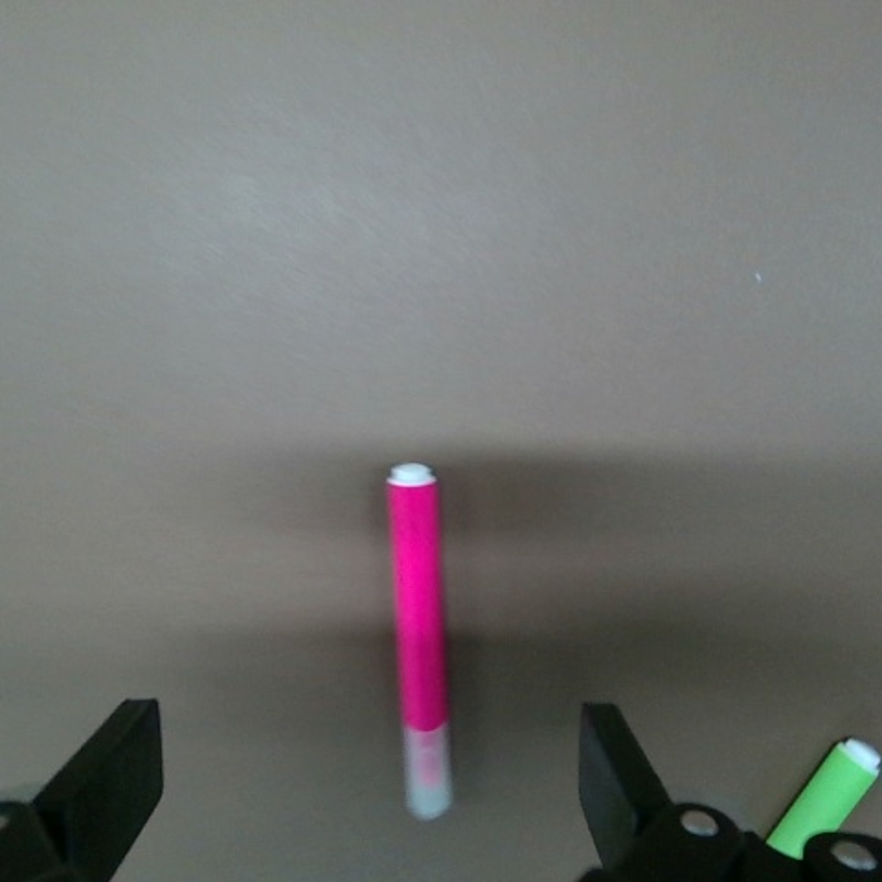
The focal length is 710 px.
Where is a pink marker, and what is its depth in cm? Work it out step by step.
Position in the image: (418, 625)
Endpoints: (397, 643), (443, 640)
Size in the image = √((443 − 397)² + (643 − 640)²) = 46 px
Actual size ≈ 1.5 cm
Distance = focal length × actual size / size in the image = 710 × 1.5 / 46 = 23.2 cm
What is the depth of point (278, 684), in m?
0.258
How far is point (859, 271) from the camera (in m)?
0.220
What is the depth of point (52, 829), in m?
0.111
